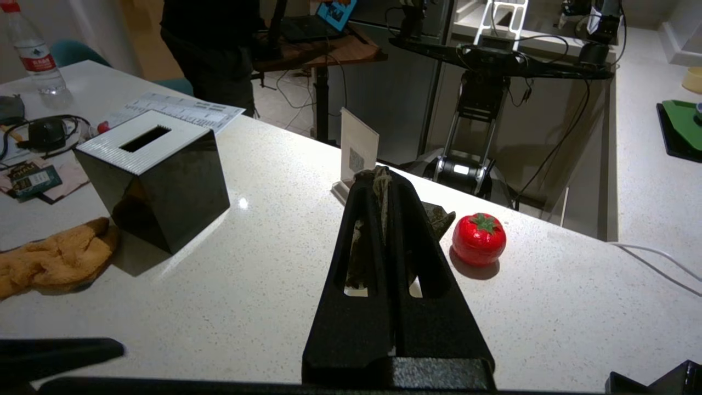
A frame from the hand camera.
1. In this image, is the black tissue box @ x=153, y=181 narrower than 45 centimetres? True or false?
True.
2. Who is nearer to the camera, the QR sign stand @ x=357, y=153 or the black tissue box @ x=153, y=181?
The black tissue box.
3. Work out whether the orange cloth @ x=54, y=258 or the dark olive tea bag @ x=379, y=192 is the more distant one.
The orange cloth.
